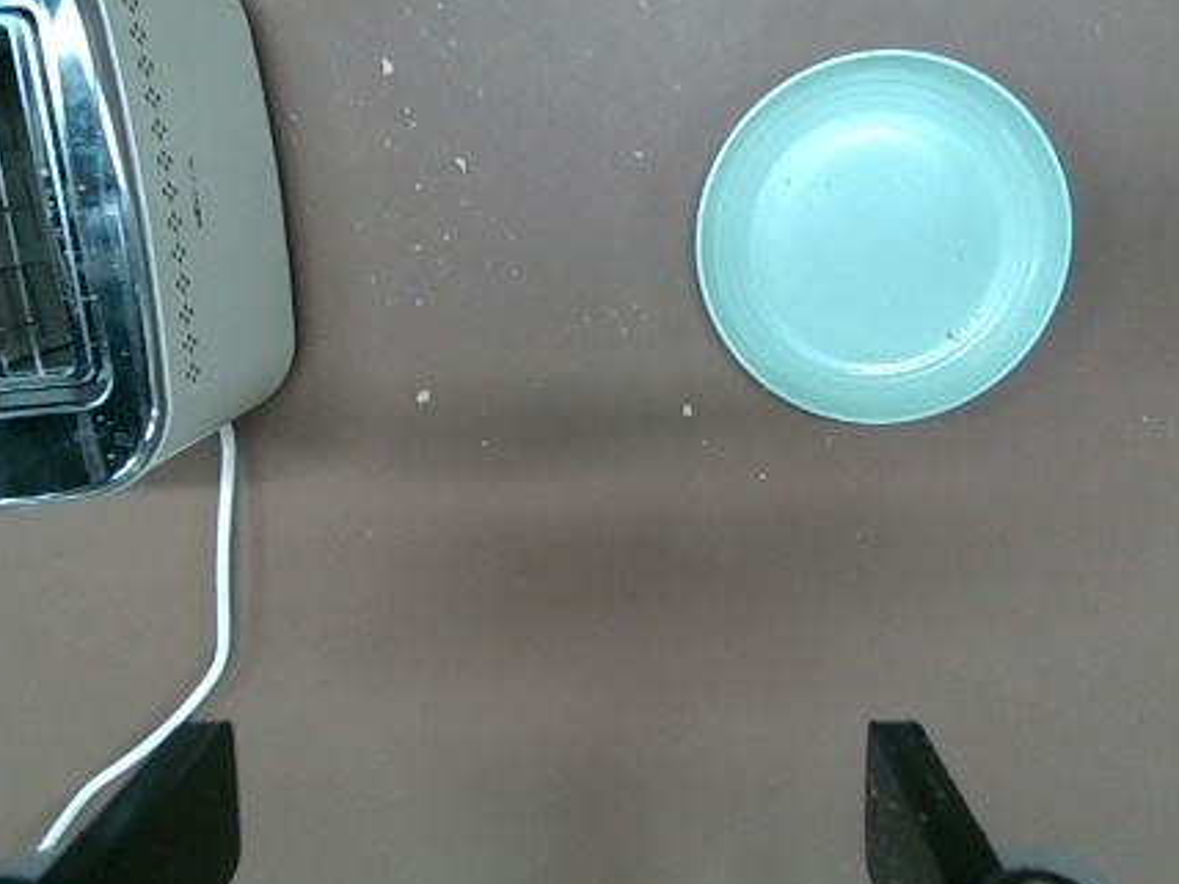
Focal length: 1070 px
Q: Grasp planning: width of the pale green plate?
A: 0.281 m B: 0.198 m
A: B
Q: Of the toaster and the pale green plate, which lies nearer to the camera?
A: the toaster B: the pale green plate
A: A
